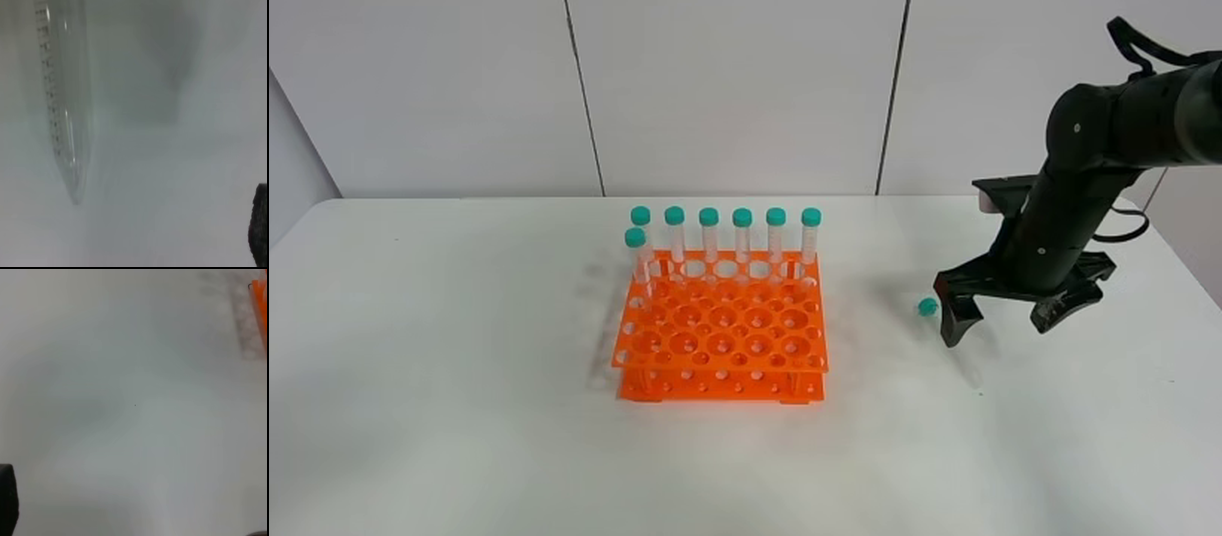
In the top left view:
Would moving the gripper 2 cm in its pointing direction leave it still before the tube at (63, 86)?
yes
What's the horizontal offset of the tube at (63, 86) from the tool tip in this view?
1.4 cm left
